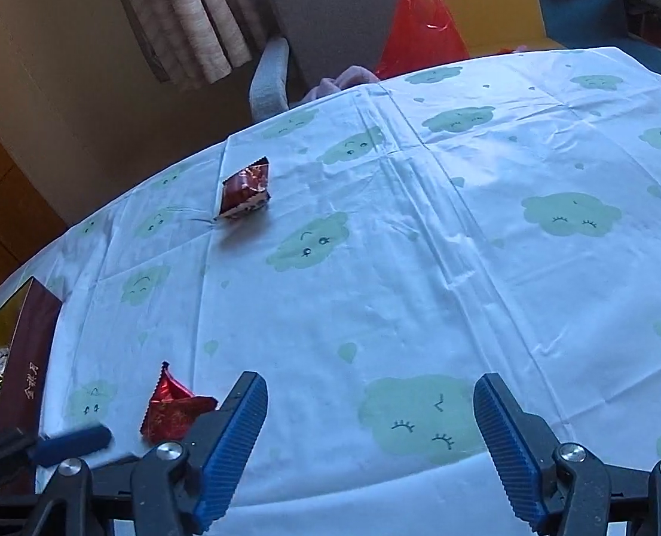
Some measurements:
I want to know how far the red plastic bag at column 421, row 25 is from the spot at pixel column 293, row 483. About 0.680 meters
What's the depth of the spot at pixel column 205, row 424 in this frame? About 0.088 meters
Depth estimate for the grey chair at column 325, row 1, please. About 0.814 meters
